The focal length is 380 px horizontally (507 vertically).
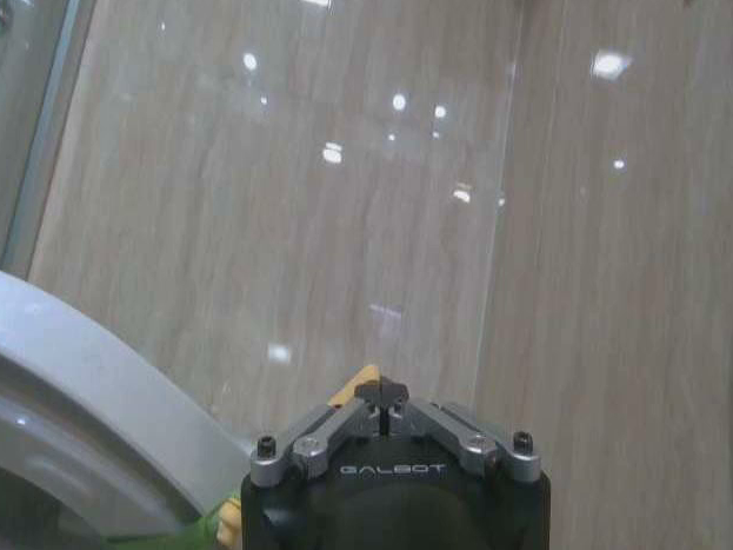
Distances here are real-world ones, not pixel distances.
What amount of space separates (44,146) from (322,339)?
0.719 m

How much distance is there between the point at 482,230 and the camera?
0.869 m

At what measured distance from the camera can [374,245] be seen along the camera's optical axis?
33.93 inches

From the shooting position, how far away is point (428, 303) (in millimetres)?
854

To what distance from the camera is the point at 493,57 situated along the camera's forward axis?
909mm

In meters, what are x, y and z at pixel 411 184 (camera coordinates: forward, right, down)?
(0.876, 0.104, -0.156)

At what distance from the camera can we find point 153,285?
84.1cm

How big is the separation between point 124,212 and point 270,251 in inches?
13.43

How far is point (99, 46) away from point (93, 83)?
0.069m

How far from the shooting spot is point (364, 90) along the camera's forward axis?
893mm

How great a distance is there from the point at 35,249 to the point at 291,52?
0.671m

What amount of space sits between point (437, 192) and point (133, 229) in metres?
0.693

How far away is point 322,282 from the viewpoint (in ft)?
2.783

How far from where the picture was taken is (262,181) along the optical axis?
868 mm

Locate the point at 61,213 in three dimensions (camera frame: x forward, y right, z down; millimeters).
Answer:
(857, -695, -105)

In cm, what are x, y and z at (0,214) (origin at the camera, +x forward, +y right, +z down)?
(82.5, -80.2, -9.9)

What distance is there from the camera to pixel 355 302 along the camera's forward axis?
2.782ft

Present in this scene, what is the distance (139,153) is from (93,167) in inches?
4.22
